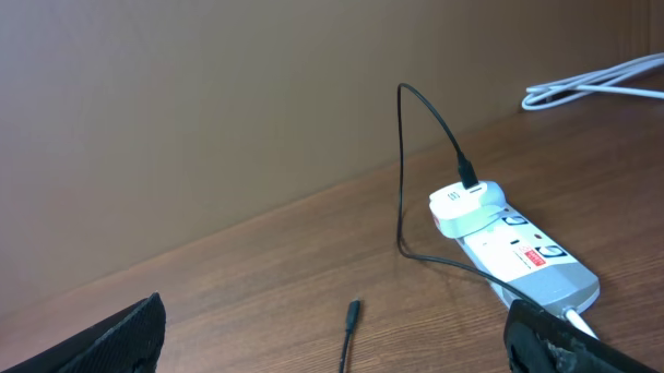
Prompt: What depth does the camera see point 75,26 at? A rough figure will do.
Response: 21 in

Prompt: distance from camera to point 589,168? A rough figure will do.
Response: 16 in

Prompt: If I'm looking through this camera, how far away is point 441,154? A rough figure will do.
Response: 23 in

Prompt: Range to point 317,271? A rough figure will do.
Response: 17 in

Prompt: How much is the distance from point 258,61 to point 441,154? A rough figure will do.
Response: 13 in

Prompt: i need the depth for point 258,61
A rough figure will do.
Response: 22 in

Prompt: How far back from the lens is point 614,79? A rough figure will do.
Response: 21 in

